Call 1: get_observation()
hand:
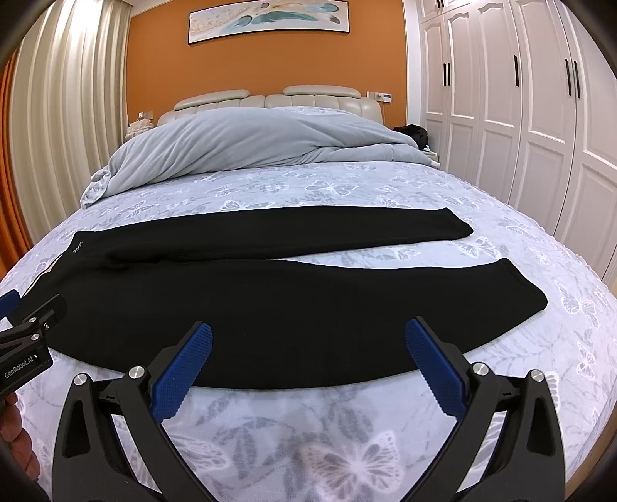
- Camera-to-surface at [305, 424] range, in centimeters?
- 14.3 cm.
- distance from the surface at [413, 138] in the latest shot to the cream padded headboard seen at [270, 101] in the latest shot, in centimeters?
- 121.2 cm.
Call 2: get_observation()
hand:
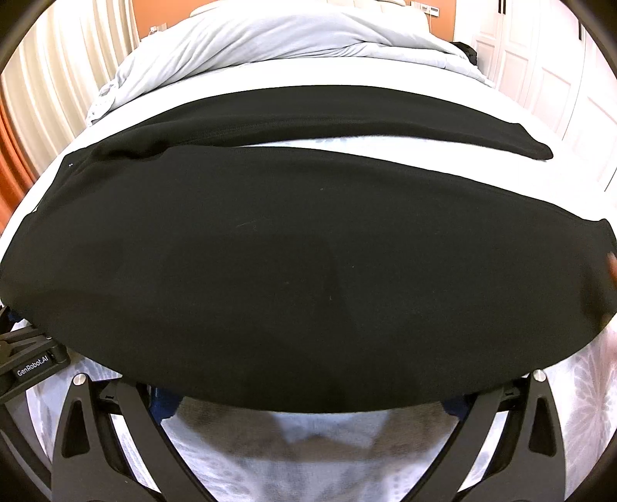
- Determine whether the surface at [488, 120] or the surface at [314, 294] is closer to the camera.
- The surface at [314, 294].
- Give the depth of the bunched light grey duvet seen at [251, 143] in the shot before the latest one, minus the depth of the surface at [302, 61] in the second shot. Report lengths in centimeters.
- 28.5 cm.
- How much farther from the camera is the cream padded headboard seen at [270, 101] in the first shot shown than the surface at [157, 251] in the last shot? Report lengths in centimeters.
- 141.9 cm.
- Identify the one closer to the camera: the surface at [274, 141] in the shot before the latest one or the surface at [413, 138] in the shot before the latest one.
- The surface at [274, 141] in the shot before the latest one.
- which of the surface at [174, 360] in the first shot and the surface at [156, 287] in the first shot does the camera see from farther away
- The surface at [156, 287] in the first shot.
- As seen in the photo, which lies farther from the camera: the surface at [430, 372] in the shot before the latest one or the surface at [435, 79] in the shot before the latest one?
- The surface at [435, 79] in the shot before the latest one.
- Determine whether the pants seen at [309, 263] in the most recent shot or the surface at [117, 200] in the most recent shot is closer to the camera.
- The pants seen at [309, 263] in the most recent shot.
